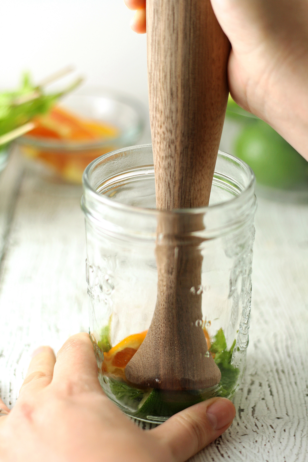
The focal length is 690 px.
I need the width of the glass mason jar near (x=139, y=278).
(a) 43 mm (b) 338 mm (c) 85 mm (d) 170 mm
c
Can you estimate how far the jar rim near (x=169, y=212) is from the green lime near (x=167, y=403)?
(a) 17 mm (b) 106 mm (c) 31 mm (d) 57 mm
b
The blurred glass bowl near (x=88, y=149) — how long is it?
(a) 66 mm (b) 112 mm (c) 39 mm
b
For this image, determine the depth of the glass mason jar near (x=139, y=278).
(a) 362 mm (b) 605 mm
a
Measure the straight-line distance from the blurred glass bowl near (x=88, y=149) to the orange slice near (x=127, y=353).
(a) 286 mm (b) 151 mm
a
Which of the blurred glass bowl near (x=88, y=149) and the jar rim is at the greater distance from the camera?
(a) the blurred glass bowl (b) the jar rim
a
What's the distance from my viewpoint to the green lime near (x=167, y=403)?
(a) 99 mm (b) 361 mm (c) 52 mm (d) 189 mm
b
